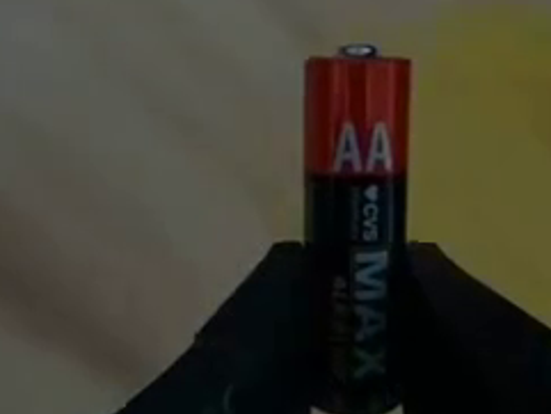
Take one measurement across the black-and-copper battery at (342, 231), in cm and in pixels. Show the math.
Physical span ~ 1.3 cm
Edge pixels: (305, 231), (405, 231)
Apparent span = 405 - 305 = 100 px
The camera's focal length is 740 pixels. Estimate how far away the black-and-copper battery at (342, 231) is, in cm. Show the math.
Distance from the camera = focal length * physical span / apparent span = 740 * 1.3 / 100 = 9.6 cm
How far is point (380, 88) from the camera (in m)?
0.095
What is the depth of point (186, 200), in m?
0.254
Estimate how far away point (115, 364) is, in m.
0.251
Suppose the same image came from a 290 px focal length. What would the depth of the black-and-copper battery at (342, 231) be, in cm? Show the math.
Distance from the camera = focal length * physical span / apparent span = 290 * 1.3 / 100 = 3.8 cm
